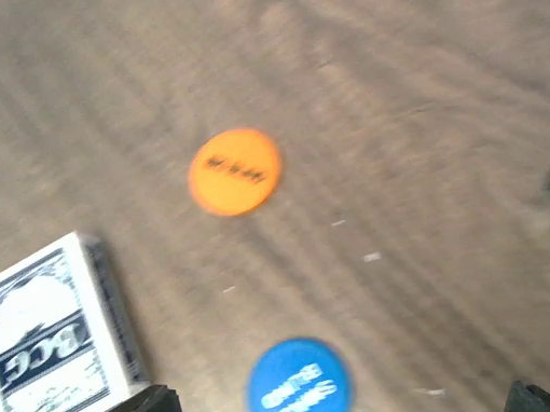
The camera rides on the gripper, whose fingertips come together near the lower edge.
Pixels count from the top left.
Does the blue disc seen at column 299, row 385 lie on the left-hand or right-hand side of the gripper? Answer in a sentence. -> For alignment with the blue disc seen at column 299, row 385, the direction of travel is left.
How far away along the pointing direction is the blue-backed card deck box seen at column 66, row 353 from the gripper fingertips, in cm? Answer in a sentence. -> Along the tool axis, the blue-backed card deck box seen at column 66, row 353 sits beyond the tool tip by 8.8 centimeters.
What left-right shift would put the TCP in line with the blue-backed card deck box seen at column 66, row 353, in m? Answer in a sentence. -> The left/right displacement of the blue-backed card deck box seen at column 66, row 353 relative to the tool tip is 0.132 meters left.
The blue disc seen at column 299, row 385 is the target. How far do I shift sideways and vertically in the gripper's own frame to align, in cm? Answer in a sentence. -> The alignment correction needed for the blue disc seen at column 299, row 385 in gripper coordinates is 2.0 centimeters left and 6.3 centimeters down.
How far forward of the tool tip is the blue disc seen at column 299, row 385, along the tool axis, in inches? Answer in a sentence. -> Moving straight along its axis, the tool tip reaches the level of the blue disc seen at column 299, row 385 after 3.1 inches.
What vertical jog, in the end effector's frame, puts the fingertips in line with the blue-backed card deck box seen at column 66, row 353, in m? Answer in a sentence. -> The up/down offset of the blue-backed card deck box seen at column 66, row 353 from the tool axis, in the tool frame, is 0.054 meters down.
